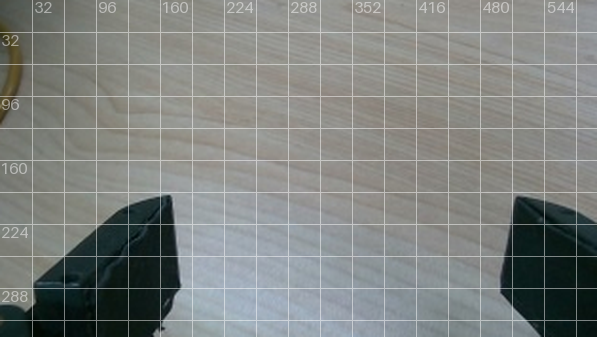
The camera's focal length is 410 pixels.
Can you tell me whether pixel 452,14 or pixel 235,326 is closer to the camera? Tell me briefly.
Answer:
Pixel 235,326 is in front.
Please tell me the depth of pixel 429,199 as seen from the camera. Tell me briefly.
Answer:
16 cm, roughly.
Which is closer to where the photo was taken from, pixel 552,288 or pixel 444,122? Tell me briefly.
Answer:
Pretty sure it's pixel 552,288.
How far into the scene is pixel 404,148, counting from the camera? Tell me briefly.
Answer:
About 17 cm from the camera.
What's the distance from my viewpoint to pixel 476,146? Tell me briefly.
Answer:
I'd estimate 17 cm.
